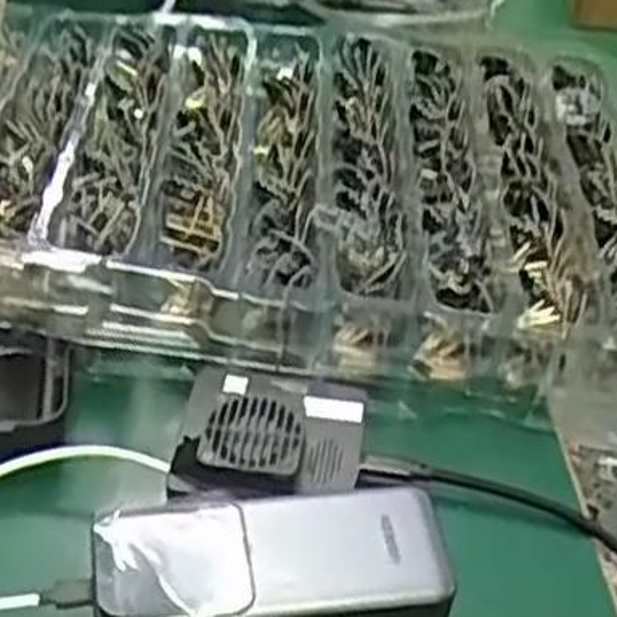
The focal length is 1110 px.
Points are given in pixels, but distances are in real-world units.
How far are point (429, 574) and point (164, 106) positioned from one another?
0.316 metres

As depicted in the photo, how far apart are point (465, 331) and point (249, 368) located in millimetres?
100

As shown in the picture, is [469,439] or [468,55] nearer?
[469,439]

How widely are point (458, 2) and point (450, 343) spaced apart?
0.319m

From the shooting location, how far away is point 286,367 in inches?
19.02

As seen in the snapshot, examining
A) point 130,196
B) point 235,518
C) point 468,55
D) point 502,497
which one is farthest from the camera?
point 468,55

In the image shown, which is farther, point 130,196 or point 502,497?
point 130,196

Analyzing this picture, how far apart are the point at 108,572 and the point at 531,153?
0.331m

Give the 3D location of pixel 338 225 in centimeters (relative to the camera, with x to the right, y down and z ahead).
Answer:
(1.3, -3.8, 51.1)

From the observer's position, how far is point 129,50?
64.8 centimetres

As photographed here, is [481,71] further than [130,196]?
Yes

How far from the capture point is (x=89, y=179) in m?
0.526

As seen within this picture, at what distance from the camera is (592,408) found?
508 mm

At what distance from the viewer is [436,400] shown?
50.7cm

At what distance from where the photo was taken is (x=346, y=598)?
0.389 meters

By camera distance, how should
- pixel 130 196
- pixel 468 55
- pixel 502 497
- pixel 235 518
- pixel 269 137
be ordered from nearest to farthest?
pixel 235 518
pixel 502 497
pixel 130 196
pixel 269 137
pixel 468 55

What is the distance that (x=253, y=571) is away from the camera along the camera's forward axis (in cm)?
39.2

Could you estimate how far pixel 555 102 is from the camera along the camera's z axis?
2.067 ft

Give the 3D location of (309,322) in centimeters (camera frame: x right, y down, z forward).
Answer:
(0.0, 0.6, 50.1)

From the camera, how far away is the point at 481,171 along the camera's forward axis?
1.988ft

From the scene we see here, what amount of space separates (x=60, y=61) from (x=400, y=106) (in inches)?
7.48

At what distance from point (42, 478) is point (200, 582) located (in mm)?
117

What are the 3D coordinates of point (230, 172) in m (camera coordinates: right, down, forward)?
(-0.039, -0.067, 0.554)
